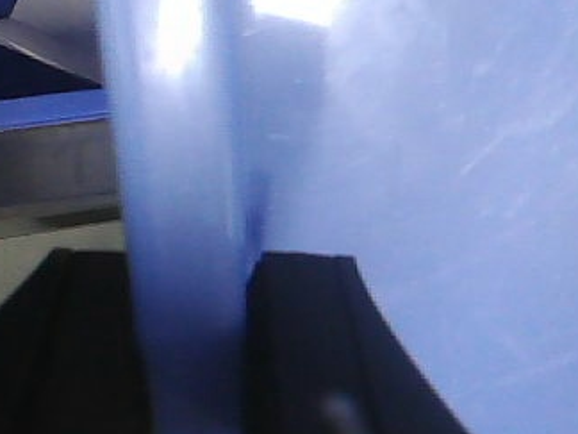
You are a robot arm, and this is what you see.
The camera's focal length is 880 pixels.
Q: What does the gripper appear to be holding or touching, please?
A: The edge of a blue object
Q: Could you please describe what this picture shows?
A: It is a blurry close-up of a shiny, pale blue object with a raised edge between two dark gripper fingers, with a grey and blue item partly visible at the left.
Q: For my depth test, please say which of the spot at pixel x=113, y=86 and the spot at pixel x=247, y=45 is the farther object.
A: The spot at pixel x=247, y=45.
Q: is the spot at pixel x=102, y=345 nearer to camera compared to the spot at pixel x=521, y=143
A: Yes.
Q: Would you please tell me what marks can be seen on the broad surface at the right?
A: It has faint, light scratches and scuffs.
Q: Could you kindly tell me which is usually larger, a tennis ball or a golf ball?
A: A tennis ball is larger than a golf ball.
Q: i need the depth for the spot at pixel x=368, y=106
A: 0.141 metres.
